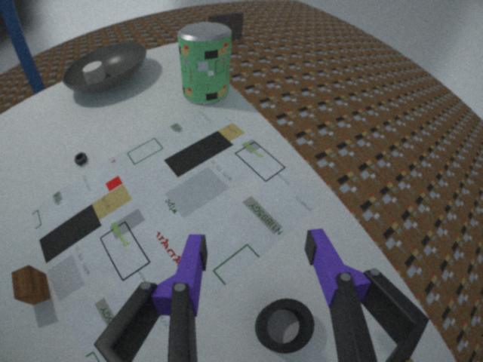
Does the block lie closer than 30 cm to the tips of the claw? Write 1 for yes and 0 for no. 1
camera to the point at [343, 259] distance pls ~22.4 cm
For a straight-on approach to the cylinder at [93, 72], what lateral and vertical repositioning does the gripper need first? 27.1 cm to the left and 11.5 cm up
